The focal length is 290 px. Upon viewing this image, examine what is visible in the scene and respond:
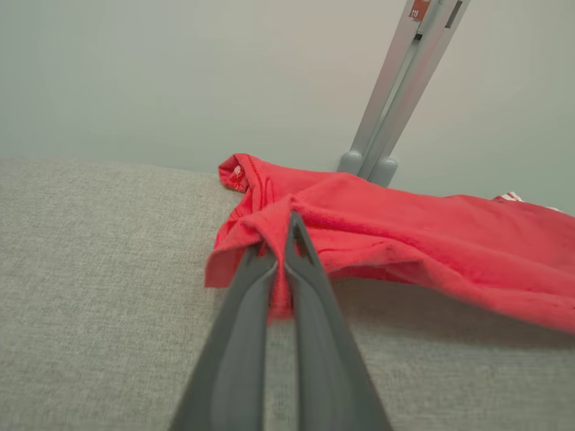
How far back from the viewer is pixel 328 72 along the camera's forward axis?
44.7 centimetres

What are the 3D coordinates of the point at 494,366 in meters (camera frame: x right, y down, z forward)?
(0.119, 0.087, 0.174)

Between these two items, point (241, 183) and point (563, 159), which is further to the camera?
point (563, 159)

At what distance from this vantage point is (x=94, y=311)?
151mm

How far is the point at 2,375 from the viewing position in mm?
123

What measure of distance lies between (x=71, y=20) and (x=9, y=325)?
1.486ft

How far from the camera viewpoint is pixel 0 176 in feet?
0.690

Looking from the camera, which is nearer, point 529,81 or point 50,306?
point 50,306

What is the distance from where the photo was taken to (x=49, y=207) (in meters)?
0.194

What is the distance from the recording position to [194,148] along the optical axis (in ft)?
1.782

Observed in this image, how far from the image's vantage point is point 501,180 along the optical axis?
0.587 m

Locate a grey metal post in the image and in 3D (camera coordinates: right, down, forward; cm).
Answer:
(396, 90), at (17.4, -20.1, 46.7)

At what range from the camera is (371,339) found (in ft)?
0.560

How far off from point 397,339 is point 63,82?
0.593m

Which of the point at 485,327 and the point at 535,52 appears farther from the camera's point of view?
the point at 535,52

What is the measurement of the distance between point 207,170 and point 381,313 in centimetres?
47.6

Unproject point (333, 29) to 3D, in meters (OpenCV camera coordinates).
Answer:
(0.065, -0.262, 0.404)

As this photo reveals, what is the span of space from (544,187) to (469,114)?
26.8cm
